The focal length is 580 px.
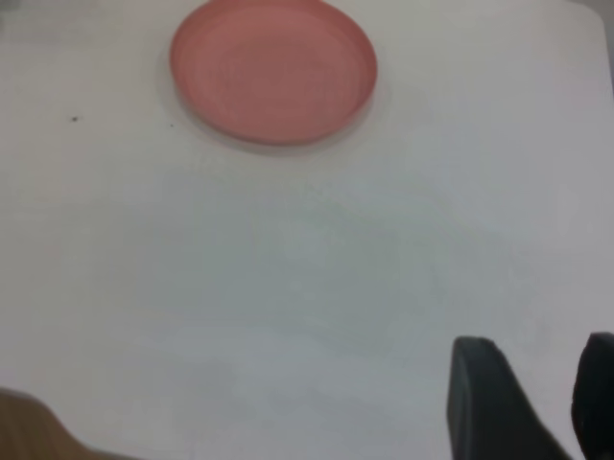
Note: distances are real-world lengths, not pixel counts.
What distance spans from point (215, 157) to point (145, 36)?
169 millimetres

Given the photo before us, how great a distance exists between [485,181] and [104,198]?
343mm

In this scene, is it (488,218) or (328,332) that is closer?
(328,332)

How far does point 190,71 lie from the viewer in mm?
576

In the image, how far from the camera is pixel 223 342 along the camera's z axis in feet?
1.453

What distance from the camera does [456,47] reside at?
0.636 m

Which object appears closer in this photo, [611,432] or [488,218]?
[611,432]

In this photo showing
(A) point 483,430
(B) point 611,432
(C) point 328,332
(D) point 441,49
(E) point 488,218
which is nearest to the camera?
(A) point 483,430

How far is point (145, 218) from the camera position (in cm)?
49.2

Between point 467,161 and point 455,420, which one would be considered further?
point 467,161

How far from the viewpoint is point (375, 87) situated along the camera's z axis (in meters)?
0.594

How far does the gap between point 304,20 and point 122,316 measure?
14.63 inches

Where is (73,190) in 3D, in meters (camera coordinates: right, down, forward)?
(-0.194, -0.038, 0.500)

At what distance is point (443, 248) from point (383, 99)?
6.90 inches

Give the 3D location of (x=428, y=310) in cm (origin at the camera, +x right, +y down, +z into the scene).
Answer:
(10.2, 6.1, 47.2)

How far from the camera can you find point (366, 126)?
0.567 meters

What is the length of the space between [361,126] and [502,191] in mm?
145

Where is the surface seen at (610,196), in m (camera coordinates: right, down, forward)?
(0.288, -0.036, 0.549)

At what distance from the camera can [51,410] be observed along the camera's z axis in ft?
1.339

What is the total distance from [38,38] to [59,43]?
2.1 cm

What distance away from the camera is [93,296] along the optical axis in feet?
1.486

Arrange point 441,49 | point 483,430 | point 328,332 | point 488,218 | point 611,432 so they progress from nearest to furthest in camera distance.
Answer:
point 483,430, point 611,432, point 328,332, point 488,218, point 441,49

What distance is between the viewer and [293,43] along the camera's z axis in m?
0.611
